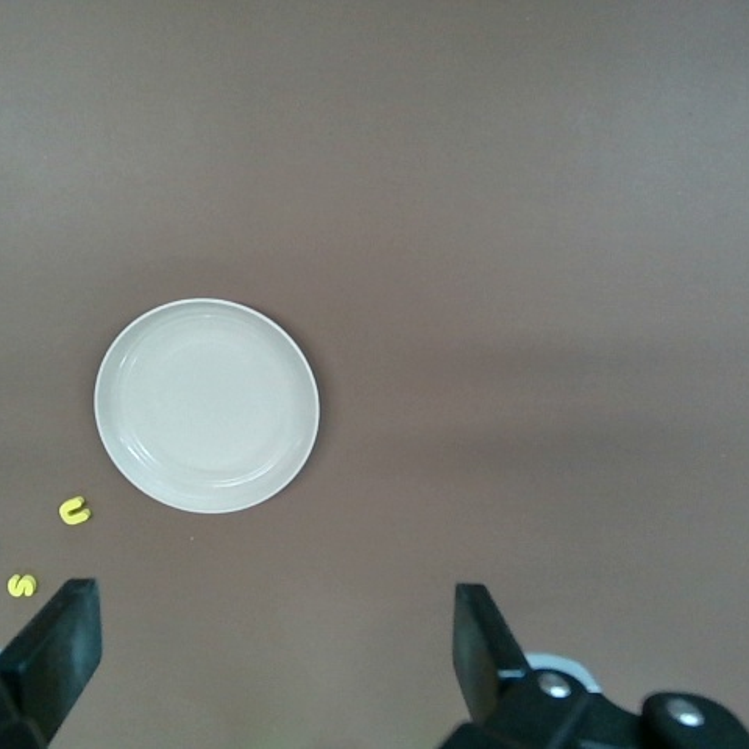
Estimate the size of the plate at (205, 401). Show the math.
Actual size: about 19.8 cm
Opposite edges: (95, 405), (319, 405)
Size in pixels = 319 - 95 = 224 px
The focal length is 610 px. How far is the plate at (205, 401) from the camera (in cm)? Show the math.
Distance = focal length * actual size / size in pixels = 610 * 19.8 / 224 = 53.9 cm
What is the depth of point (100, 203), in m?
0.514
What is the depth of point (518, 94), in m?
0.498
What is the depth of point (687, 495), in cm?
58.3
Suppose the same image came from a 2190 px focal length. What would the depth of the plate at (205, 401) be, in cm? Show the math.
Distance = focal length * actual size / size in pixels = 2190 * 19.8 / 224 = 193.6 cm
